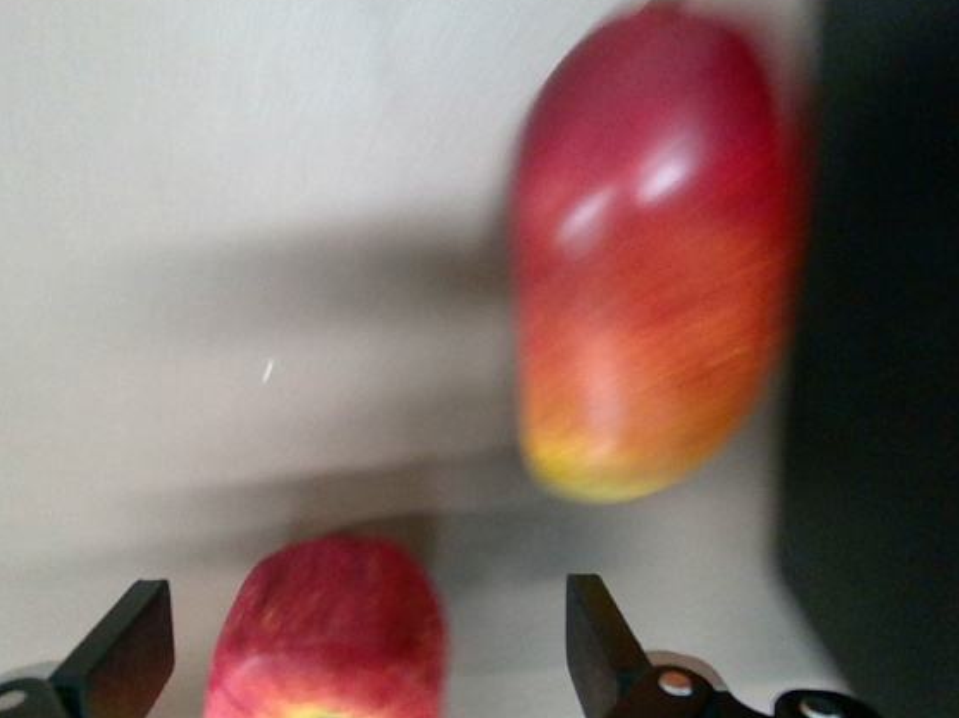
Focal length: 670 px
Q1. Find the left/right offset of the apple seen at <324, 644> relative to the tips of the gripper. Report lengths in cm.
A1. Left by 1.2 centimeters

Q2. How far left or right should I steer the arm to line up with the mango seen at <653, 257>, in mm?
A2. Right by 58 millimeters

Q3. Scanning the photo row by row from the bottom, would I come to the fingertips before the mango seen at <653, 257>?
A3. Yes

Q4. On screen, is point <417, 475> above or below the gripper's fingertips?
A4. Above

